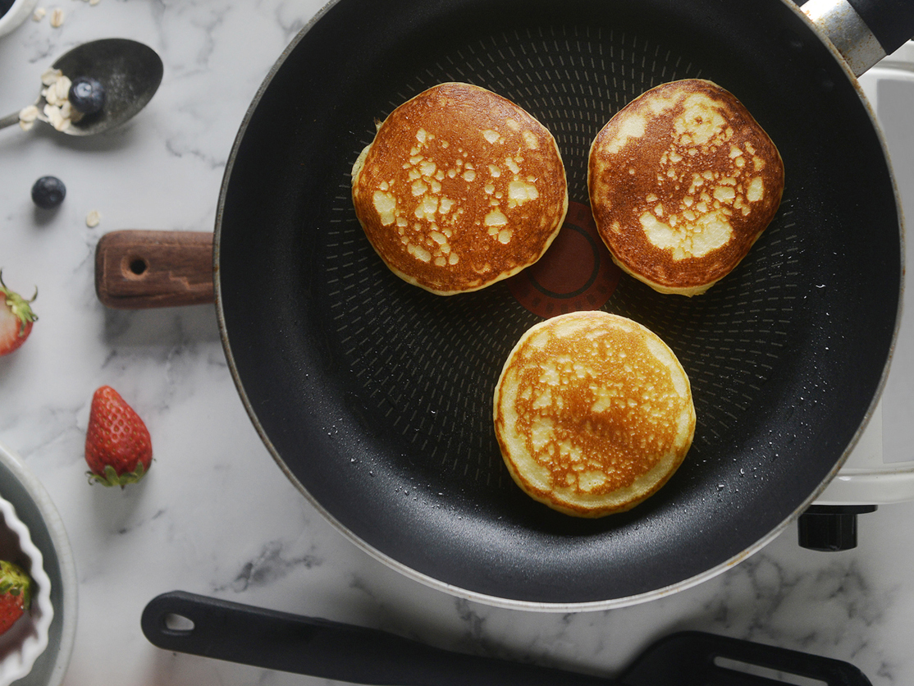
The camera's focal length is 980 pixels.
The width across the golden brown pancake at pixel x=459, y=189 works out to 8.3cm.
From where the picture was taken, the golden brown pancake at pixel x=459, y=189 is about 38.3cm away.
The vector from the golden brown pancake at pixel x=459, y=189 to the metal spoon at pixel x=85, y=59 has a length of 17.8cm.
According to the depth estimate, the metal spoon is 42.0cm from the camera.
